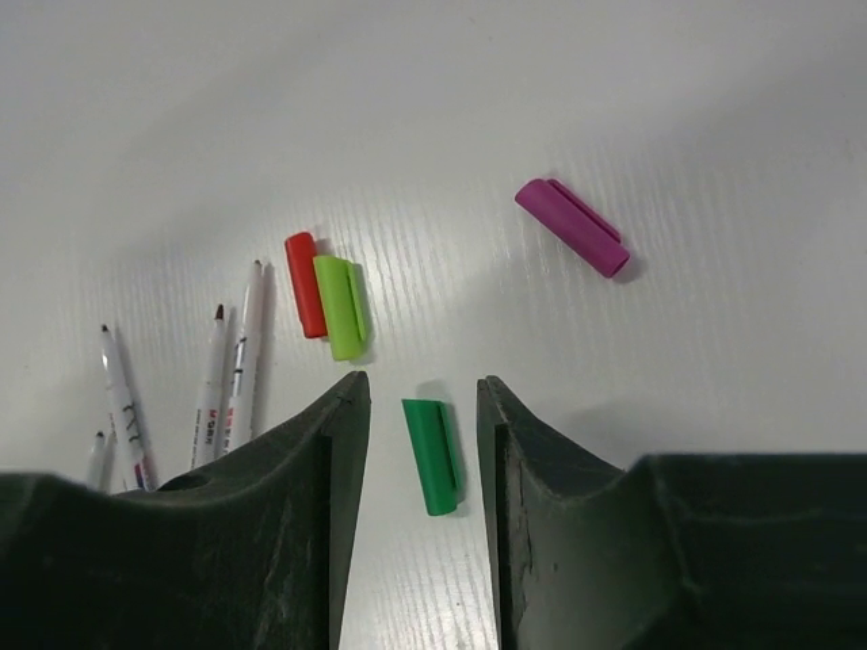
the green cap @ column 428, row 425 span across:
1.5 cm
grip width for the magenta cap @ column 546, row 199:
1.4 cm
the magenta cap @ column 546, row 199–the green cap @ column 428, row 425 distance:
8.7 cm
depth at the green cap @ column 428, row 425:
18.8 cm
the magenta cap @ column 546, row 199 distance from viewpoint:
17.6 cm
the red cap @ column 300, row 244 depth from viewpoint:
21.3 cm
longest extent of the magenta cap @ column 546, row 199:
4.1 cm
